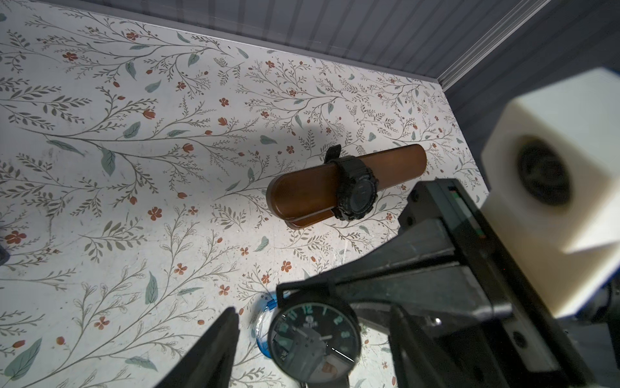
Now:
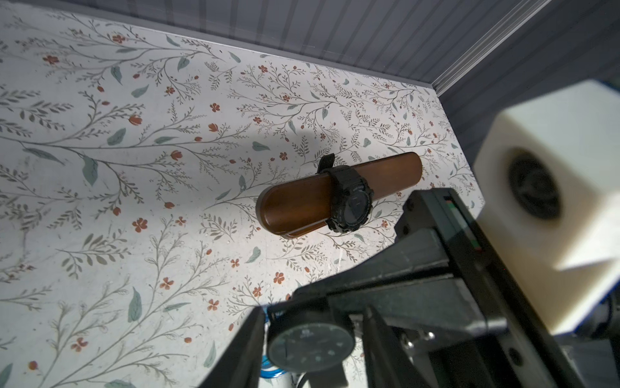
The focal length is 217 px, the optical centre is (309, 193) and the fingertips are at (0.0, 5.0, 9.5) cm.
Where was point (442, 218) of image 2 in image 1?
[447, 207]
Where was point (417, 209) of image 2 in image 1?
[422, 199]
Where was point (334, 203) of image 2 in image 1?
[340, 191]
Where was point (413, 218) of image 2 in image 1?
[418, 208]
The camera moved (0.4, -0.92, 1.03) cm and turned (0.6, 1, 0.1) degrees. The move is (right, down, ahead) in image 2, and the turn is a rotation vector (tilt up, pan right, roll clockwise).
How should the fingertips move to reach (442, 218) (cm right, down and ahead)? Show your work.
Match in image 1: (447, 207)
Lens distortion: small
With the camera's turn undone = (447, 207) rotated by (-0.6, -1, -0.1) degrees = (442, 209)
Parallax in y = 209 - 218 = -9 px, too small to triangulate
Depth by eye: about 11.5 cm
Right of the camera = (x - centre x) * depth / focal length = (442 - 309) * 11.5 / 217 = 7.0 cm
Down from the camera = (y - centre y) * depth / focal length = (218 - 193) * 11.5 / 217 = 1.3 cm
Offset = (right, down, depth) - fingertips = (7.0, 1.3, 11.5) - (0.0, 5.0, 9.5) = (7.0, -3.7, 2.0) cm
Is that point where the fingertips would close? no
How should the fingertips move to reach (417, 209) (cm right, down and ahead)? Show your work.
Match in image 1: (422, 199)
Lens distortion: small
With the camera's turn undone = (422, 199) rotated by (-0.6, -1, -0.1) degrees = (417, 201)
Parallax in y = 201 - 209 = -8 px, too small to triangulate
Depth by eye: about 12.6 cm
Right of the camera = (x - centre x) * depth / focal length = (417 - 309) * 12.6 / 217 = 6.3 cm
Down from the camera = (y - centre y) * depth / focal length = (209 - 193) * 12.6 / 217 = 0.9 cm
Offset = (right, down, depth) - fingertips = (6.3, 0.9, 12.6) - (0.0, 5.0, 9.5) = (6.3, -4.1, 3.1) cm
Is that point where the fingertips would close? no
